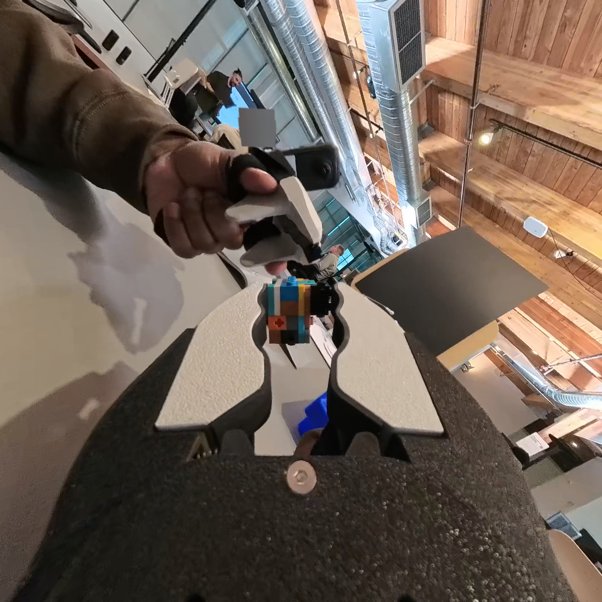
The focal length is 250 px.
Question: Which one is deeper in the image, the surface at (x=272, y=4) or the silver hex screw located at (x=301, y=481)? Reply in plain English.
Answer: Ranking the silver hex screw located at (x=301, y=481) and the surface at (x=272, y=4) by depth, the farther comes out as the surface at (x=272, y=4).

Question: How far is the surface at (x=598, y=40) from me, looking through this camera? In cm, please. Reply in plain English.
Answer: Looking through the camera, the surface at (x=598, y=40) is about 183.9 centimeters away.

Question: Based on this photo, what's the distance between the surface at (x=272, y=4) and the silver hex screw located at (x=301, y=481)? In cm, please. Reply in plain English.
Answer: The distance from the surface at (x=272, y=4) to the silver hex screw located at (x=301, y=481) is 600.4 centimeters.

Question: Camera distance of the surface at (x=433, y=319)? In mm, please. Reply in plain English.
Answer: The range from the camera to the surface at (x=433, y=319) is 646 millimeters.

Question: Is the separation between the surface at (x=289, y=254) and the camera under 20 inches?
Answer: yes

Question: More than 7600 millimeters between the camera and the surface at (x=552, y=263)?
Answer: no

